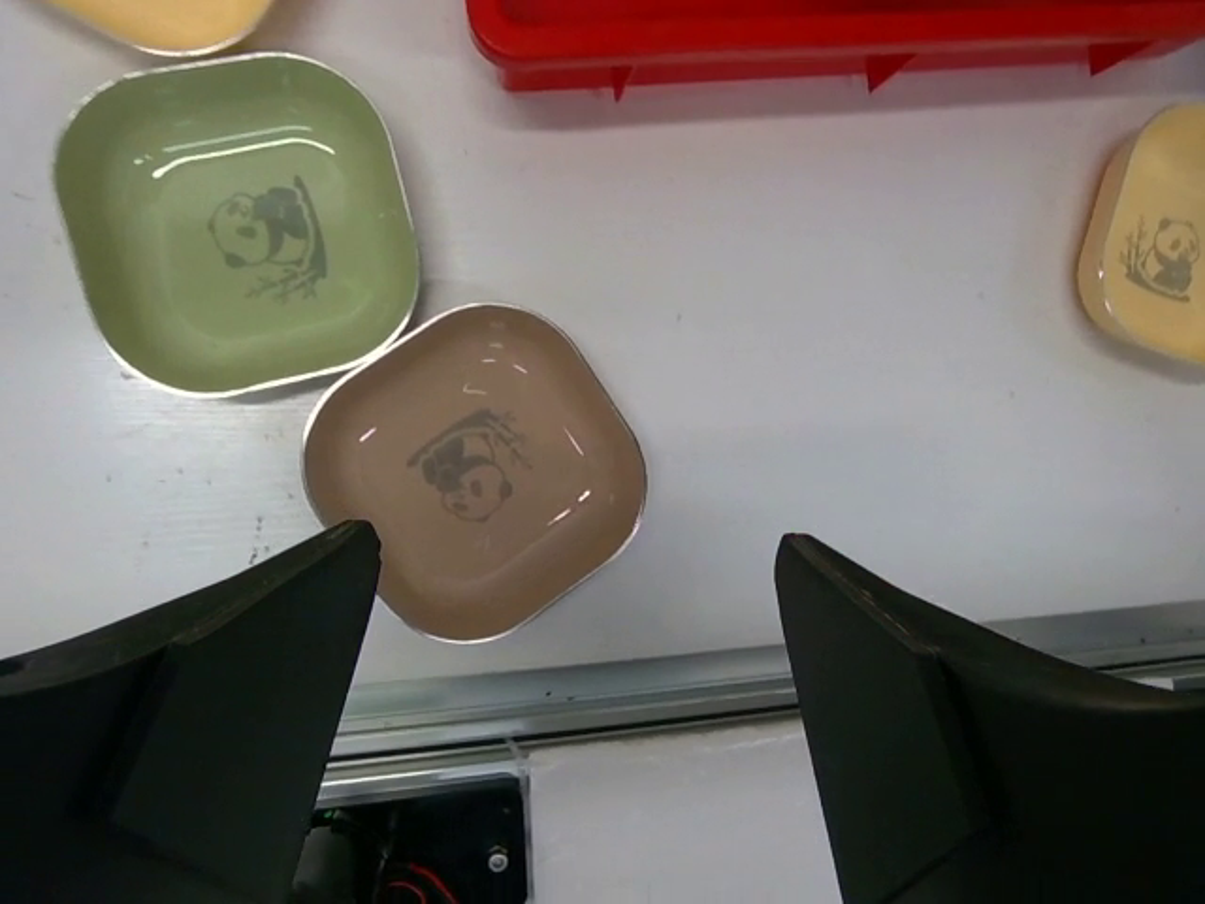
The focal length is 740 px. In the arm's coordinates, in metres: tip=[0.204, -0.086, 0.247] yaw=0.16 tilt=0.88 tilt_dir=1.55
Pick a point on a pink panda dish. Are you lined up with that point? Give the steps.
Pink panda dish: pixel (475, 473)
Where the gripper would land, going straight down: (496, 483)
Gap right in the picture ≈ -0.010 m
Gap up in the picture ≈ 0.005 m
Picture right, in the arm's axes = (cos(yaw), sin(yaw)) = (cos(0.16), sin(0.16)) = (0.987, 0.159)
Picture up, in the arm's axes = (-sin(yaw), cos(yaw)) = (-0.159, 0.987)
Move = gap right * picture right + gap up * picture up = -0.010 * (0.987, 0.159) + 0.005 * (-0.159, 0.987) = (-0.011, 0.003) m
New position = tip + move = (0.204, -0.086) + (-0.011, 0.003) = (0.193, -0.083) m
Distance to move = sqrt((-0.011)^2 + 0.003^2) = 0.011 m
Lined up (within 0.02 m)? 0.011 < 0.02, so yes
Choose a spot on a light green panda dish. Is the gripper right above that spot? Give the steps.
Light green panda dish: pixel (236, 225)
Where the gripper would land, going straight down: (496, 483)
Gap right in the picture ≈ -0.126 m
Gap up in the picture ≈ 0.126 m
Picture right, in the arm's axes = (cos(yaw), sin(yaw)) = (cos(0.16), sin(0.16)) = (0.987, 0.159)
Picture up, in the arm's axes = (-sin(yaw), cos(yaw)) = (-0.159, 0.987)
Move = gap right * picture right + gap up * picture up = -0.126 * (0.987, 0.159) + 0.126 * (-0.159, 0.987) = (-0.144, 0.104) m
New position = tip + move = (0.204, -0.086) + (-0.144, 0.104) = (0.060, 0.018) m
Distance to move = sqrt((-0.144)^2 + 0.104^2) = 0.178 m
Lined up (within 0.02 m)? 0.178 >= 0.02, so no
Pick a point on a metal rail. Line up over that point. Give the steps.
Metal rail: pixel (754, 667)
Where the gripper would land, going straight down: (496, 483)
Gap right in the picture ≈ 0.147 m
Gap up in the picture ≈ -0.107 m
Picture right, in the arm's axes = (cos(yaw), sin(yaw)) = (cos(0.16), sin(0.16)) = (0.987, 0.159)
Picture up, in the arm's axes = (-sin(yaw), cos(yaw)) = (-0.159, 0.987)
Move = gap right * picture right + gap up * picture up = 0.147 * (0.987, 0.159) + (-0.107) * (-0.159, 0.987) = (0.162, -0.082) m
New position = tip + move = (0.204, -0.086) + (0.162, -0.082) = (0.366, -0.168) m
Distance to move = sqrt(0.162^2 + (-0.082)^2) = 0.182 m
Lined up already (within 0.02 m)? 0.182 >= 0.02, so no
